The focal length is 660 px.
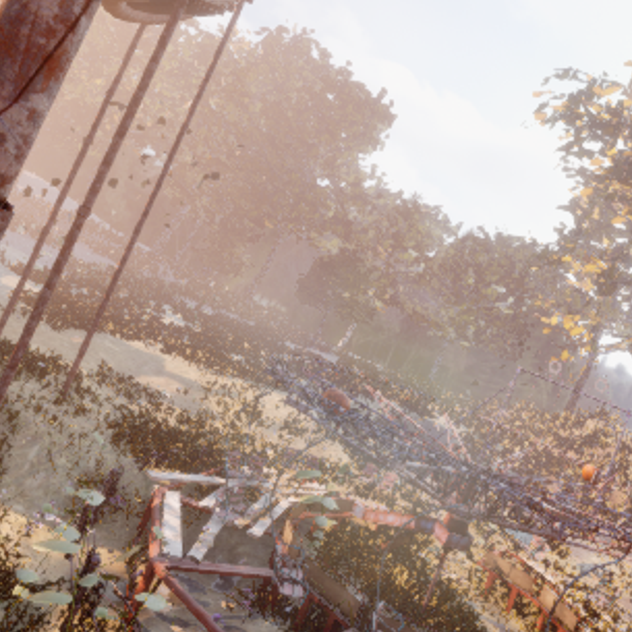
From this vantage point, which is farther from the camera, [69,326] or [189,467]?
[69,326]

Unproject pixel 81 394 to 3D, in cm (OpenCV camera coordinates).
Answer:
(-585, 193, 1892)

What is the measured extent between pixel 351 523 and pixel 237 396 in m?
10.2

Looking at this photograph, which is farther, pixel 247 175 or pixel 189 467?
pixel 247 175

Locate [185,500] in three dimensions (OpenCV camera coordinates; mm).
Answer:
(-2487, 3692, 14665)

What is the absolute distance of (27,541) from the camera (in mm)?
12801

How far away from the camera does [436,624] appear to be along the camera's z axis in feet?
46.8

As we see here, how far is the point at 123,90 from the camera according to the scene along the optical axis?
68989 millimetres

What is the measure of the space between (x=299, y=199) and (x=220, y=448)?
47.9 m

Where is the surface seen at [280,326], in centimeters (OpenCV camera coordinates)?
(-263, 67, 6218)

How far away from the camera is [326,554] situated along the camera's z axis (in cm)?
1548

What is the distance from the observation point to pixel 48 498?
15.2 meters

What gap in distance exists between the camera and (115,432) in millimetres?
17970

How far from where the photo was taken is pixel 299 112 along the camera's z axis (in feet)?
222

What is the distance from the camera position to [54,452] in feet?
52.8

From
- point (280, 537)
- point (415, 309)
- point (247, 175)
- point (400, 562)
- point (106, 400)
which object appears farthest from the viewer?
point (415, 309)

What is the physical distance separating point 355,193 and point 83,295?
40072mm

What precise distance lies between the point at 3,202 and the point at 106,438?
16656mm

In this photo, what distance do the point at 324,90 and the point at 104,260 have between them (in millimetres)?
26398

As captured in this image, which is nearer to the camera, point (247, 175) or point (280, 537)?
point (280, 537)

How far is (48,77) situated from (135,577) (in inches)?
512

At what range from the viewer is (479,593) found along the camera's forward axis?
55.7 feet

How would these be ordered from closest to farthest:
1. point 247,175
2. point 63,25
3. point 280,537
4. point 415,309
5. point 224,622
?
point 63,25
point 224,622
point 280,537
point 247,175
point 415,309
